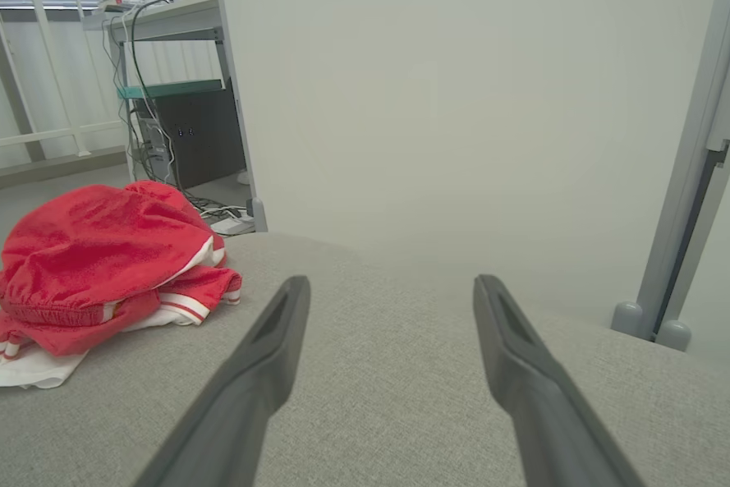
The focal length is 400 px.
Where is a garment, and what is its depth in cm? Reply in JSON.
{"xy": [112, 252], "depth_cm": 36.5}
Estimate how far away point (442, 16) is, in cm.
65.1
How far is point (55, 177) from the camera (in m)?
2.383
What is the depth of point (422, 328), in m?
0.371
